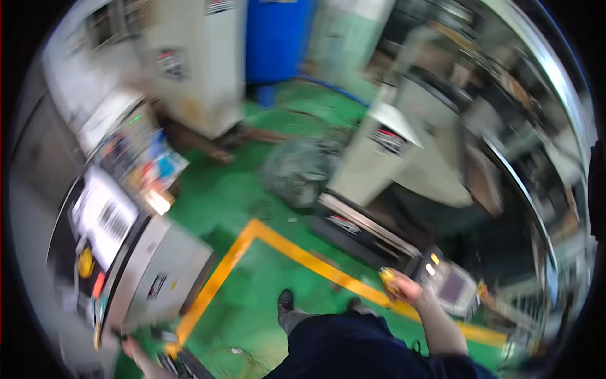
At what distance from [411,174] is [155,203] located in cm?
97.4

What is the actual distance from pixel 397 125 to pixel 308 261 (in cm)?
121.9

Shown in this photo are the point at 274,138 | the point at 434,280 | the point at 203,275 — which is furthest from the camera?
the point at 274,138

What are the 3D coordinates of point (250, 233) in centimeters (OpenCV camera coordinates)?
(-46.5, 34.4, 149.8)

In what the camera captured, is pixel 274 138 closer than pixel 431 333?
No

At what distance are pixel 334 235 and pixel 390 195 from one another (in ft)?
2.096

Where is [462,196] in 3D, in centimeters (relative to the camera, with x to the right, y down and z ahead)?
(62.6, 1.9, 60.5)

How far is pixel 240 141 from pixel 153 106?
3.039ft

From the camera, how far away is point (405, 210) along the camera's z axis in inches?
38.20

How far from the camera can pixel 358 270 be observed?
1467 mm

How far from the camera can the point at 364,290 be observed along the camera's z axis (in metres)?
1.360

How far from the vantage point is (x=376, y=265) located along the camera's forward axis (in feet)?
4.593

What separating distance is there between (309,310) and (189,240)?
39.42 inches

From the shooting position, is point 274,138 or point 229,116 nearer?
point 229,116

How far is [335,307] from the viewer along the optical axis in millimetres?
1350

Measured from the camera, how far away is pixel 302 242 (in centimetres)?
160.9

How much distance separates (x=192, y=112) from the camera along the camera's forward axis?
1.178 meters

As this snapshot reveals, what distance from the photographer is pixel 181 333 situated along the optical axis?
3.346 ft

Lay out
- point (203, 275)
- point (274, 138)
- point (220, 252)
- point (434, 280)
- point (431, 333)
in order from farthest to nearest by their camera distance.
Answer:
point (274, 138) > point (220, 252) > point (203, 275) > point (434, 280) > point (431, 333)

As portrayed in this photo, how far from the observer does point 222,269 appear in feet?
4.349

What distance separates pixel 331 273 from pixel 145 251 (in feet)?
4.324

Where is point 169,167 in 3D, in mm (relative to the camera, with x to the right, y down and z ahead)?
(-575, -97, 651)

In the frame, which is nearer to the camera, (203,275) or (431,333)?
(431,333)
